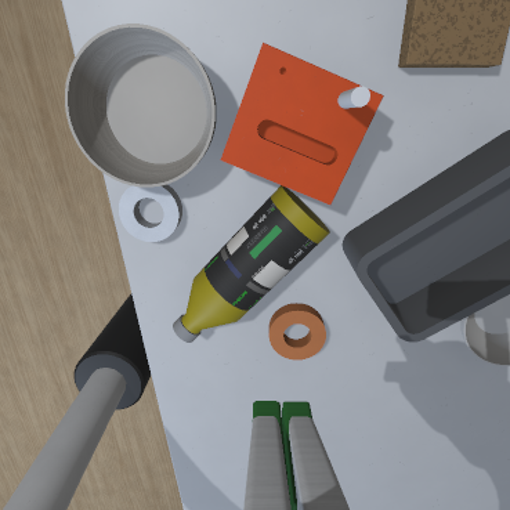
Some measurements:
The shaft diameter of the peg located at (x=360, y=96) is 1.3 cm.
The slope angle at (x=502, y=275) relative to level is 90 deg.
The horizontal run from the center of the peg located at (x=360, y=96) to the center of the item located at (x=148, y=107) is 17.2 cm.
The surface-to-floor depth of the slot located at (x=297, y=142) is 1.7 cm.
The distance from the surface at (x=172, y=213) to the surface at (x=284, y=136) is 14.0 cm.
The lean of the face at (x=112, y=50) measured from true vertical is 15 deg.
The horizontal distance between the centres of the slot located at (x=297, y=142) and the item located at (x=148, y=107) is 13.7 cm.
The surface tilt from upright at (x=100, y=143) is 15 deg.
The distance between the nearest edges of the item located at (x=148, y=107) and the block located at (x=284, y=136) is 1.4 cm.
